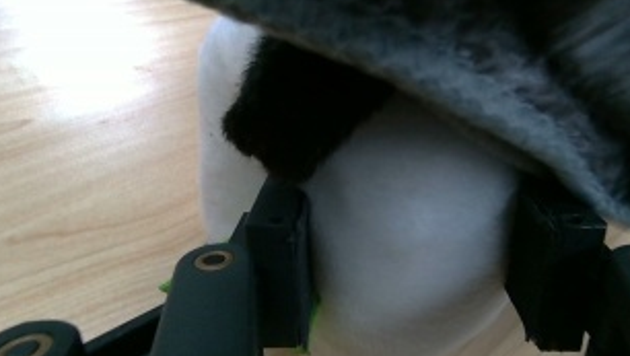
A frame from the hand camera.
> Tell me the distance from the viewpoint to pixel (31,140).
20.2 centimetres.
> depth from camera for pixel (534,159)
7.9 centimetres.
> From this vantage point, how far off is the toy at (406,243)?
8.4 centimetres.
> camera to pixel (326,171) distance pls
8.7 centimetres.
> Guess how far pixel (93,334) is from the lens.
15.5 centimetres.
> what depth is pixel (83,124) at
21.2 centimetres.
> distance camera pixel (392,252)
8.5 centimetres.
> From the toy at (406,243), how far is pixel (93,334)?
12.1 centimetres.
